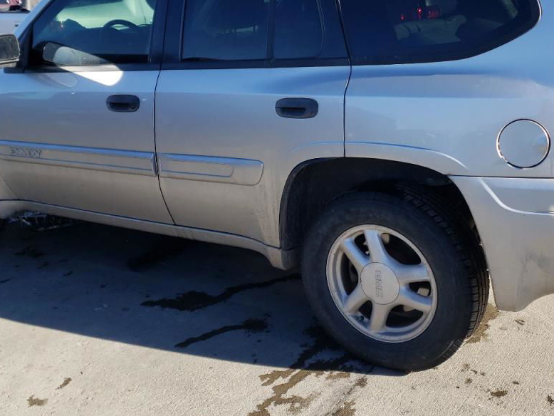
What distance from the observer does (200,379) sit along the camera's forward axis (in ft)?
10.5

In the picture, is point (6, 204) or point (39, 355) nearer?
point (39, 355)

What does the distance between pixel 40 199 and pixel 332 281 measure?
2030 mm

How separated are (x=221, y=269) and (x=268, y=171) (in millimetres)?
1290

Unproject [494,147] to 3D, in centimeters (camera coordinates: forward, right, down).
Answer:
(261, 80, -22)

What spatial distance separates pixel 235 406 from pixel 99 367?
74 centimetres

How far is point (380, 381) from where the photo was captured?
310 cm

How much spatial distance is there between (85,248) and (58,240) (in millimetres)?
302

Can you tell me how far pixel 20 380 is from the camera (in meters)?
3.31

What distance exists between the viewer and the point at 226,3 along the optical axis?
3.44m

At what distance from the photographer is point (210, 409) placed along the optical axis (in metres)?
2.98

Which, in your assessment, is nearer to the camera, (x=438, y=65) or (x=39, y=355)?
(x=438, y=65)

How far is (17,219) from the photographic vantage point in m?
4.83

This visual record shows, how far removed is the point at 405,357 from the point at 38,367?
1.66m

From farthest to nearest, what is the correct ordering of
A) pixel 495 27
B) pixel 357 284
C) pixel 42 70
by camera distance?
1. pixel 42 70
2. pixel 357 284
3. pixel 495 27

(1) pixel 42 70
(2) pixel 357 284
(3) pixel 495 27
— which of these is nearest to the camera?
(3) pixel 495 27

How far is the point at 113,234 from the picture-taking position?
5.10 m

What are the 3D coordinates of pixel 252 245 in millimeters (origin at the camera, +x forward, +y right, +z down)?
(3519, -116, 178)

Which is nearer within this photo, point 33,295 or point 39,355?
point 39,355

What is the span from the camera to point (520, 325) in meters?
3.45

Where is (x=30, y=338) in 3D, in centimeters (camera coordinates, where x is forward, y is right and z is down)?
(368, -120, 64)

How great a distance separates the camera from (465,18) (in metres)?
2.74

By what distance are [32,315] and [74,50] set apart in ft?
4.71
